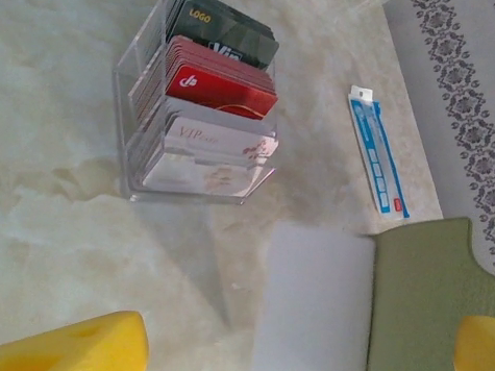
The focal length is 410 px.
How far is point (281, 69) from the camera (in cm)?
44.8
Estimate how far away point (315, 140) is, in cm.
45.8
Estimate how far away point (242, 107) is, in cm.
29.3
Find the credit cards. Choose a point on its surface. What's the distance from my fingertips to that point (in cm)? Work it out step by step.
Where the fingertips would meet: pixel (300, 335), depth ≈ 9.4 cm
Credit cards: pixel (219, 89), depth ≈ 26.9 cm
Forward = object depth - fingertip depth = 26.9 - 9.4 = 17.5 cm
Right of the fingertips ≈ -5.2 cm
Down from the fingertips ≈ -9.8 cm
Straight-line distance = √(forward² + right² + down²) = √(17.5² + (-5.2)² + (-9.8)²) = 20.7 cm
